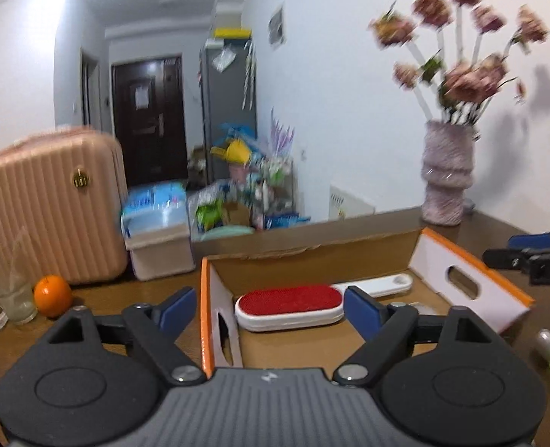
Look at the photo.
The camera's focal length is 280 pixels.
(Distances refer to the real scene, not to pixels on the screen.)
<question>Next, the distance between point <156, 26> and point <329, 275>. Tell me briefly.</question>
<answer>Around 4.60 meters, point to point.</answer>
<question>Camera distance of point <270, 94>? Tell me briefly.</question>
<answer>Point <270, 94> sits about 2.32 meters away.</answer>
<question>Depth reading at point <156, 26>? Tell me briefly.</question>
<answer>Approximately 3.28 meters.</answer>
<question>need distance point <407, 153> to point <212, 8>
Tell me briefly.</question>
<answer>About 3.79 meters apart.</answer>
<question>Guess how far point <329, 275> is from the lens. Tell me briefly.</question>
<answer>About 0.38 meters from the camera.</answer>
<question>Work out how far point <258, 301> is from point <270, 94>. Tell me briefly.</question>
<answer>That's roughly 2.35 meters.</answer>
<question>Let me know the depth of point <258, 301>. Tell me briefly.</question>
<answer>I'd estimate 0.32 meters.</answer>
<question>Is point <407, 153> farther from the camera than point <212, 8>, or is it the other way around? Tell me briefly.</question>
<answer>Point <212, 8> lies farther out.</answer>
